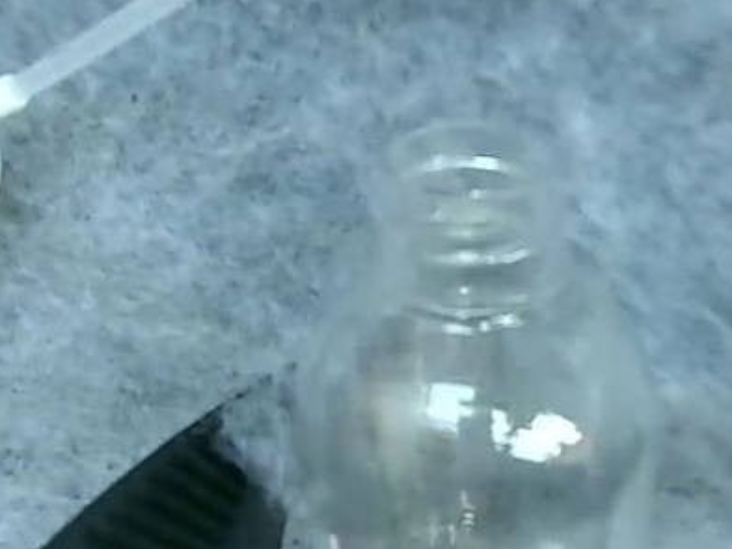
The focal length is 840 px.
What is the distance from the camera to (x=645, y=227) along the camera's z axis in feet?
0.340

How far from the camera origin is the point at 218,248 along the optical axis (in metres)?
0.119

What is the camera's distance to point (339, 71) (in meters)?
0.100

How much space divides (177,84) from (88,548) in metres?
0.056

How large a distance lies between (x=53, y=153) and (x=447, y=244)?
2.21 inches

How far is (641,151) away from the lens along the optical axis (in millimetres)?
98

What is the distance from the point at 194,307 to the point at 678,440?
0.072m

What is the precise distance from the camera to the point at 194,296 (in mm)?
124

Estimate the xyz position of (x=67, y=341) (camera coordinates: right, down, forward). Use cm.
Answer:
(-4.8, 1.1, 13.5)

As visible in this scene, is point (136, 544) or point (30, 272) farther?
point (30, 272)

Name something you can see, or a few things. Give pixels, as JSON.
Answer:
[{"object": "clear open-necked bottle", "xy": [477, 376]}]

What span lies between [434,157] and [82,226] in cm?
5.3

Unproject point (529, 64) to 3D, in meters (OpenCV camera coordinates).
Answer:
(0.018, -0.024, 0.095)

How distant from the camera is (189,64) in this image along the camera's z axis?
0.104m

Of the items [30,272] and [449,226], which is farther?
[30,272]

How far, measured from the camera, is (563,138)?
0.099 metres

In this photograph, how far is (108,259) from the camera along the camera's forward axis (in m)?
0.123
